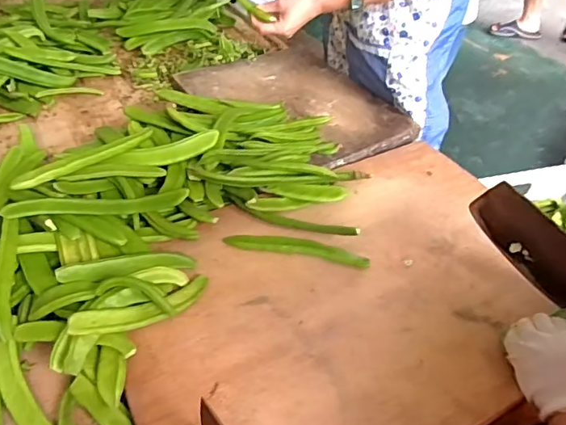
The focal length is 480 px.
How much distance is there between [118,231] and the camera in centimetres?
65.1

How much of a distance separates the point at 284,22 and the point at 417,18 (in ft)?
0.85

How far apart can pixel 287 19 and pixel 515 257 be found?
50.0cm

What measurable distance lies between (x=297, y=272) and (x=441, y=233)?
0.799 feet

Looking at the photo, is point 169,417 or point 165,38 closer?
point 169,417

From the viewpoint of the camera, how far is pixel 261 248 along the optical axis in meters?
0.70

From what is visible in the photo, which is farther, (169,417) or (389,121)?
(389,121)

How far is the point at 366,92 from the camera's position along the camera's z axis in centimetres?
102.7

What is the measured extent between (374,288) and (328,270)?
66 millimetres

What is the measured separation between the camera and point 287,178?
76.0 centimetres

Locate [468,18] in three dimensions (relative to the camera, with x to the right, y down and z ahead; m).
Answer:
(0.352, -0.372, 0.948)

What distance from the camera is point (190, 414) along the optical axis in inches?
20.64

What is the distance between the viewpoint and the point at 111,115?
0.96 metres

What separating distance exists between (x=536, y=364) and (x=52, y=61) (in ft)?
3.42

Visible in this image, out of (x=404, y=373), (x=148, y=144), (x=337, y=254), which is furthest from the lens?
(x=148, y=144)

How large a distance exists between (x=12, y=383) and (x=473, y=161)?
192.4cm

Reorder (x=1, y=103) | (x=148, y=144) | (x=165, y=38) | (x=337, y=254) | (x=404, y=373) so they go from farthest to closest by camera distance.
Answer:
(x=165, y=38) → (x=1, y=103) → (x=148, y=144) → (x=337, y=254) → (x=404, y=373)

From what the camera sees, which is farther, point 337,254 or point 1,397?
point 337,254

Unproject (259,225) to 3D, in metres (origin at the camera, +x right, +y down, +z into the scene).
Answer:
(-0.037, 0.019, 0.730)

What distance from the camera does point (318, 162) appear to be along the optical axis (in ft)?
2.82

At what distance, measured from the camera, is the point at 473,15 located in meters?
0.94

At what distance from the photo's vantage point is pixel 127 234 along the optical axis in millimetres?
653

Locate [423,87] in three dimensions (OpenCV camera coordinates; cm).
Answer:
(26.8, -24.2, 95.4)
